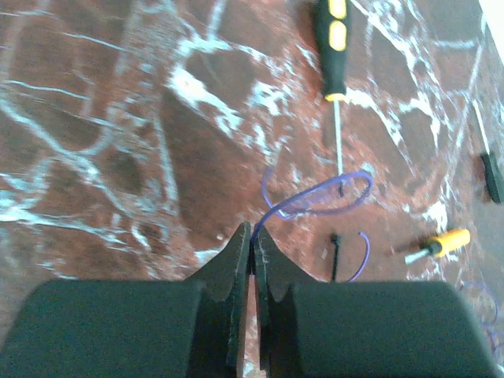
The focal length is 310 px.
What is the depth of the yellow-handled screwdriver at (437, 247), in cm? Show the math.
Actual span ≈ 2.0 cm
Opposite edges: (433, 237), (440, 256)
Span in the image = √((440 - 433)² + (256 - 237)²) = 20 px
Depth = focal length × actual span / span in the image = 310 × 2.0 / 20 = 31.0 cm
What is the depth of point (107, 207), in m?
0.156
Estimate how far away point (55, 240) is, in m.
0.143
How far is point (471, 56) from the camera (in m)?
0.390
